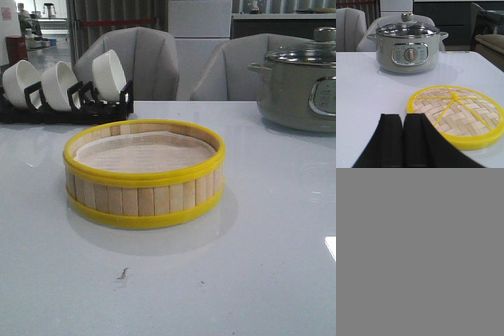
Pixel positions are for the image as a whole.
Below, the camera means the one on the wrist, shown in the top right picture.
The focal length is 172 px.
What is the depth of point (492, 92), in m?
0.506
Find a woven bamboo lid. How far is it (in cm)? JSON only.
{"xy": [458, 113], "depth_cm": 36.2}
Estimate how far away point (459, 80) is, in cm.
58.3
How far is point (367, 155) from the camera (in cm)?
7.8
